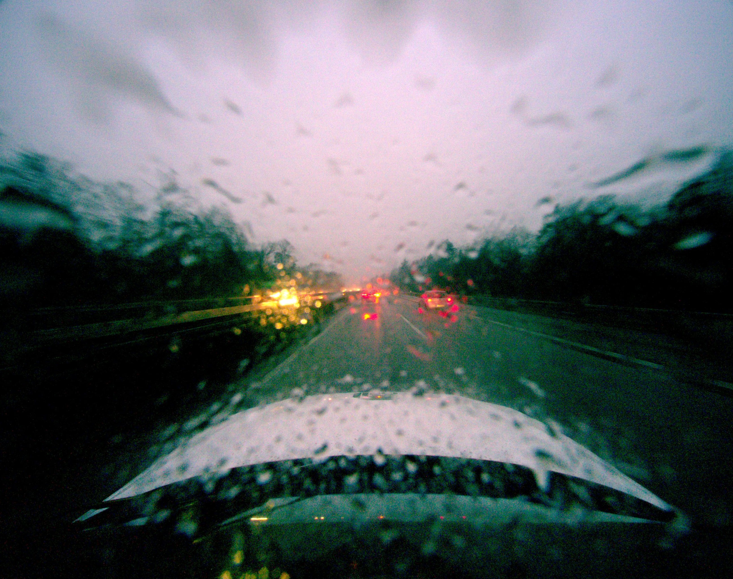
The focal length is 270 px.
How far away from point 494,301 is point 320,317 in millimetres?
16417

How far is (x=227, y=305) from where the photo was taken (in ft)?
25.3

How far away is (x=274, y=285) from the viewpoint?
3303cm

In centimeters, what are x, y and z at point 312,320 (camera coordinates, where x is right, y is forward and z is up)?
(-262, 1210, -144)

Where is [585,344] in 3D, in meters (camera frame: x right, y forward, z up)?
(5.59, 7.17, -1.45)

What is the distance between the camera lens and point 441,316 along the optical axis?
16.1 meters

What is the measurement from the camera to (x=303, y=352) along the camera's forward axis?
693 cm

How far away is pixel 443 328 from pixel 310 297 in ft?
28.4

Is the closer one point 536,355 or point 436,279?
point 536,355

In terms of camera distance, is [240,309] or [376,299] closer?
[240,309]

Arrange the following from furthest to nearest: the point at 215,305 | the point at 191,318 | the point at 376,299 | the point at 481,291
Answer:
1. the point at 376,299
2. the point at 481,291
3. the point at 215,305
4. the point at 191,318

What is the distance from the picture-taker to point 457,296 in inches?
633

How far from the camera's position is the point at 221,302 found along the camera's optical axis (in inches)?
282

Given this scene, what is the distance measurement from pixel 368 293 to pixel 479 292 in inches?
392

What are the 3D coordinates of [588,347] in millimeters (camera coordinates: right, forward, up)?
(5416, 6853, -1466)

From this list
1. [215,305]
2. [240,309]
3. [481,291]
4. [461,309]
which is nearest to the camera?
[215,305]

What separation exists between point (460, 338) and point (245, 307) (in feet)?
22.2

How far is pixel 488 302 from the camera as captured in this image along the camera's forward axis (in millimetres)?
23639

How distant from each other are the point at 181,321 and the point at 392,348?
4.83 metres

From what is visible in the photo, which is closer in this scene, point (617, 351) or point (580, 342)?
point (617, 351)

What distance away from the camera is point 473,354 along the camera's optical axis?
6276mm

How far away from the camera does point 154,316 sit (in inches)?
190

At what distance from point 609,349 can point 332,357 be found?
6580mm
